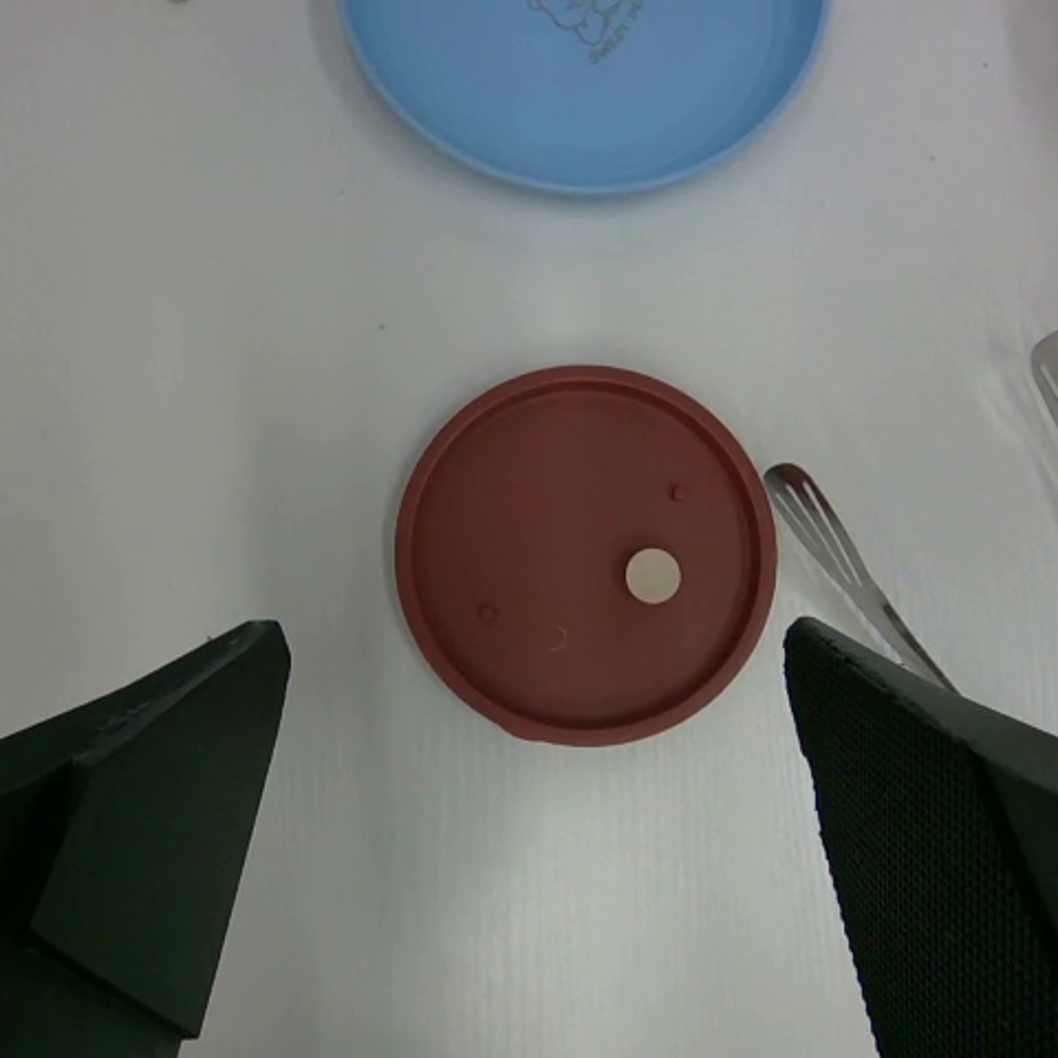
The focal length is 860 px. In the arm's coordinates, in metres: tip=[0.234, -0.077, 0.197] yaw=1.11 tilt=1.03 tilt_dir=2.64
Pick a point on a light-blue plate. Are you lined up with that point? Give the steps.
Light-blue plate: pixel (587, 98)
Going straight down, the gripper lands at: (503, 655)
Gap right in the image ≈ 0.035 m
Gap up in the image ≈ 0.227 m
Image right, in the arm's axes = (cos(yaw), sin(yaw)) = (cos(1.11), sin(1.11)) = (0.445, 0.896)
Image up, in the arm's axes = (-sin(yaw), cos(yaw)) = (-0.896, 0.445)
Move = gap right × image right + gap up × image up = 0.035 × (0.445, 0.896) + 0.227 × (-0.896, 0.445) = (-0.188, 0.132) m
Goal = tip + move = (0.234, -0.077) + (-0.188, 0.132) = (0.046, 0.055) m
Distance to move = √((-0.188)² + 0.132²) = 0.230 m
Lined up (within 0.02 m)? 0.230 ≥ 0.02, so no
